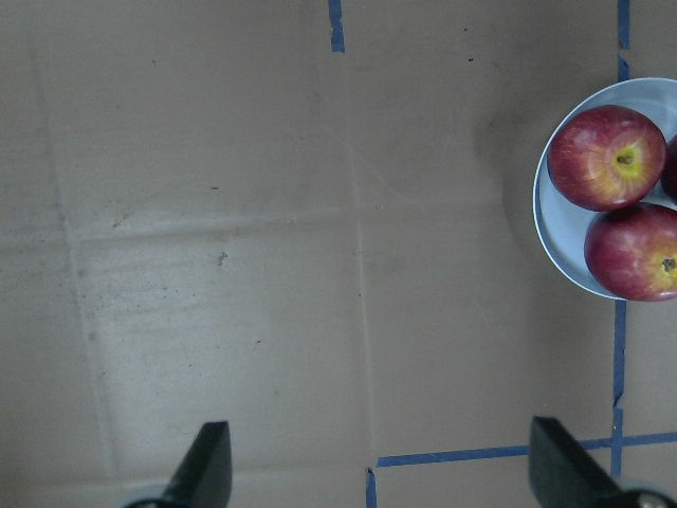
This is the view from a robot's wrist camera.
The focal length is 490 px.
<question>Determine whether the plate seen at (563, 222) is within 580mm of the end-effector fingertips. Reply YES or NO.</question>
<answer>YES</answer>
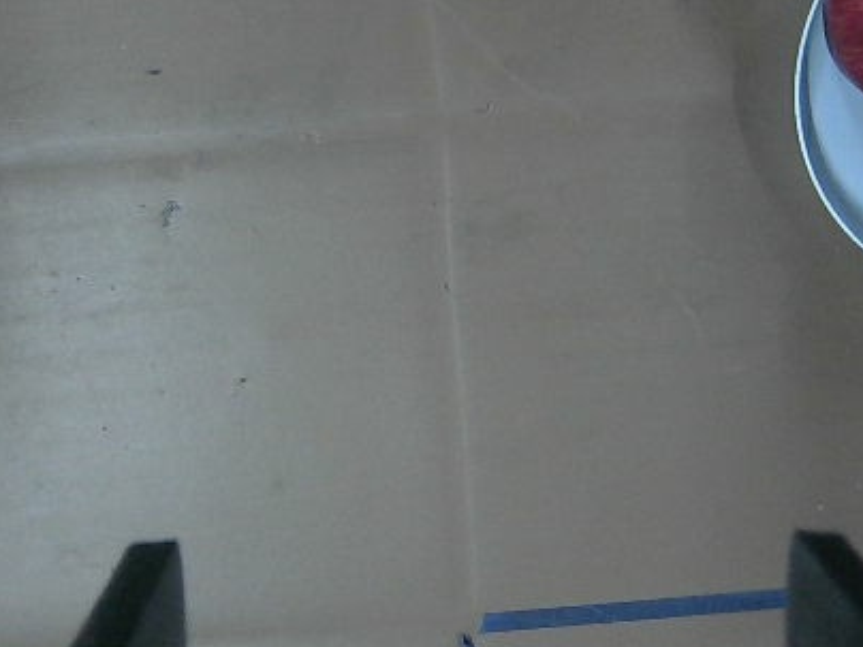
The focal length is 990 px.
<question>Determine whether the plate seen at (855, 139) is within 600mm of the end-effector fingertips. Reply YES or NO.</question>
<answer>YES</answer>
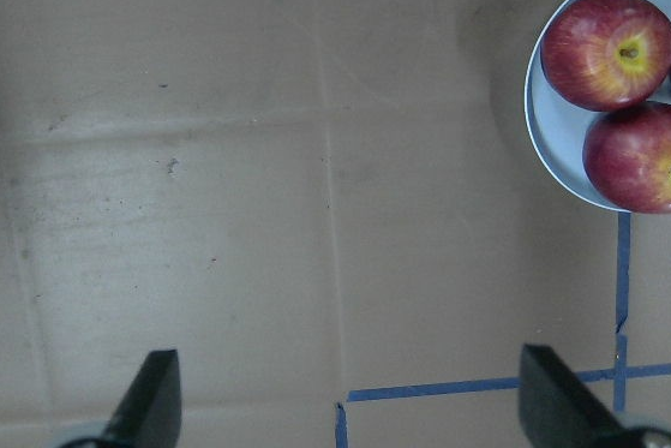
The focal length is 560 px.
<question>Determine whether the plate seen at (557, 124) is within 510mm of the end-effector fingertips. Reply YES or NO.</question>
<answer>YES</answer>
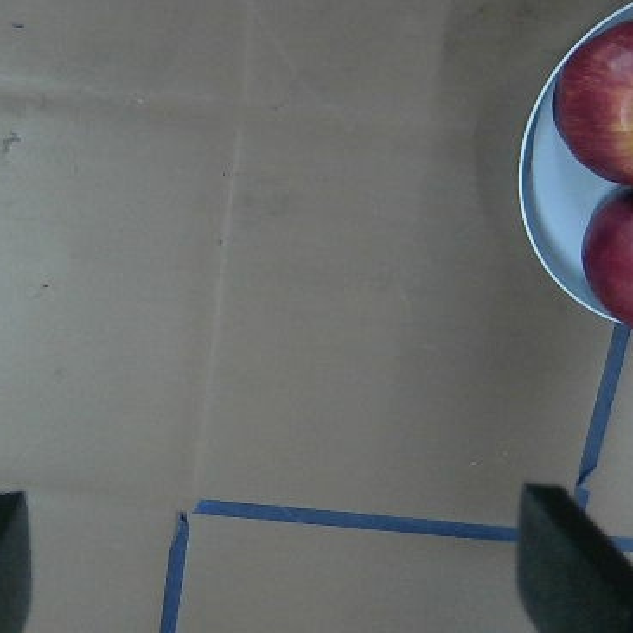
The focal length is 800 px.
<question>Determine whether the plate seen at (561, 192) is within 200mm of the end-effector fingertips. Reply YES or NO.</question>
<answer>NO</answer>
